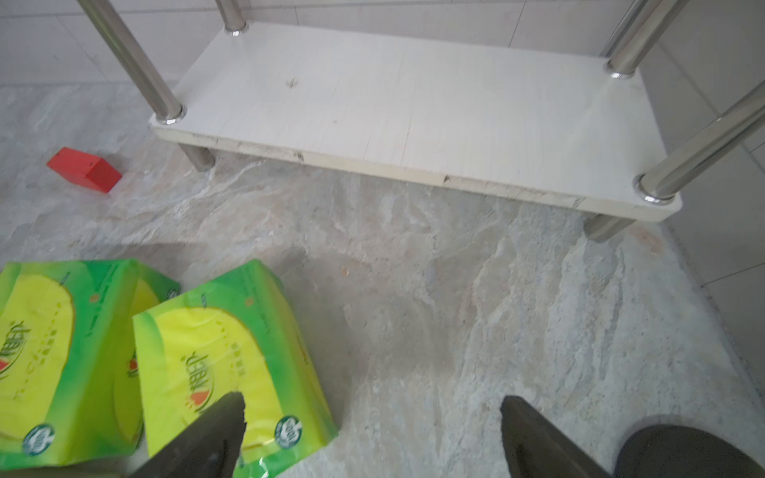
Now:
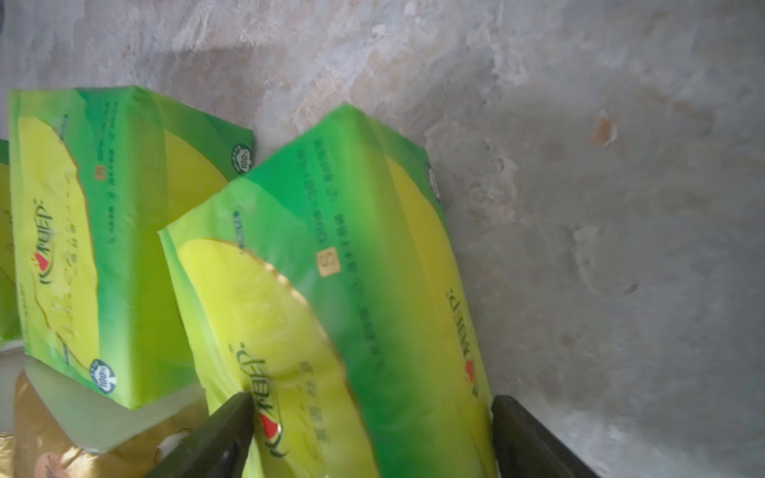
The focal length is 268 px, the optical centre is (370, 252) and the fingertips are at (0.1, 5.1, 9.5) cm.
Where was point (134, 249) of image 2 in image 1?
[104, 337]
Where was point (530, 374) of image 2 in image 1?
[338, 375]
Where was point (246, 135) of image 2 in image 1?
[176, 284]
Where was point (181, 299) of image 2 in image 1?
[141, 349]
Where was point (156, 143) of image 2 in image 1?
[133, 284]
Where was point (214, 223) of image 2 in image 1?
[186, 301]
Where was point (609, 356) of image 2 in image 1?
[365, 354]
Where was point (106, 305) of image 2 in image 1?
[67, 377]
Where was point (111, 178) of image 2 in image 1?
[102, 300]
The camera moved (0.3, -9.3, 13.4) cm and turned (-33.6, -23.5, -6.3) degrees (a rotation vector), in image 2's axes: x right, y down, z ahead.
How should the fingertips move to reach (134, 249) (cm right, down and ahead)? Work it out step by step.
Same point in image 1: (104, 337)
Lens distortion: small
With the camera's turn undone = (104, 337) rotated by (33.6, 23.5, 6.3) degrees = (266, 154)
Shift in x = 266 - 134 = 132 px
Pixels from centre = 266 - 370 = -104 px
Depth = (focal length * move right - pixels from centre * move ahead) / shift = (268 * 0.3 - (-104) * 13.4) / 132 = (80.4 - (-1393.6)) / 132 = 1474 / 132 = 11.2 cm
Right of the camera = (x - centre x) * depth / focal length = (134 - 370) * 11.2 / 268 = -9.9 cm
Down from the camera = (y - centre y) * depth / focal length = (249 - 252) * 11.2 / 268 = -0.1 cm
From the fingertips = (right, down, depth) - fingertips = (-9.9, -0.1, 11.2) - (0.1, 5.1, 9.5) = (-10.0, -5.2, 1.7) cm
Would the fingertips close on that exact spot? no
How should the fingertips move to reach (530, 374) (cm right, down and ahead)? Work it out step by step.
Same point in image 1: (338, 375)
Lens distortion: small
With the camera's turn undone = (338, 375) rotated by (33.6, 23.5, 6.3) degrees = (447, 211)
Shift in y = 211 - 374 = -163 px
Pixels from centre = 211 - 252 = -41 px
Depth = (focal length * move down - pixels from centre * move ahead) / shift = (268 * (-9.3) - (-41) * 13.4) / (-163) = (-2492.4 - (-549.4)) / (-163) = -1943 / (-163) = 11.9 cm
Right of the camera ≈ 7.1 cm
Down from the camera ≈ 5.0 cm
From the fingertips = (right, down, depth) - fingertips = (7.1, 5.0, 11.9) - (0.1, 5.1, 9.5) = (7.0, -0.1, 2.4) cm
Would the fingertips close on that exact spot? no
